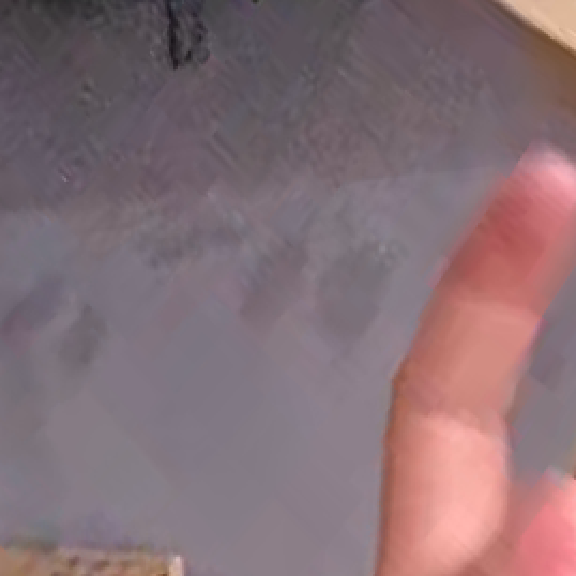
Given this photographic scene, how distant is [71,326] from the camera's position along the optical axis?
94.9 cm

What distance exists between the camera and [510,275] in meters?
0.18

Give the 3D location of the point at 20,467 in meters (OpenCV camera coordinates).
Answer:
(-0.203, 0.136, 0.971)

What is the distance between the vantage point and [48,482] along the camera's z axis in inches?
38.37

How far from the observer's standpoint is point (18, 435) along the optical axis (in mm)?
968

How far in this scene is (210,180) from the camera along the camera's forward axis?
35.85 inches

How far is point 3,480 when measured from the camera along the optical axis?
971 millimetres

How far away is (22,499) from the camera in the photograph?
3.193 feet

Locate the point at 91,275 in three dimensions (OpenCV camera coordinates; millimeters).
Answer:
(-146, -9, 941)

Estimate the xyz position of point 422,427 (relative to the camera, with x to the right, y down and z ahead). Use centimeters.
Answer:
(1.9, 2.0, 19.0)

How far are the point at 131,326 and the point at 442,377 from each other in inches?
30.57

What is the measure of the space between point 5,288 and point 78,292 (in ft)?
0.18

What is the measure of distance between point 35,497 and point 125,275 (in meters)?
0.19

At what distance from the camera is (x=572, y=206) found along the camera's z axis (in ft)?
0.59

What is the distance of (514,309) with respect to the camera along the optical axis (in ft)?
0.61
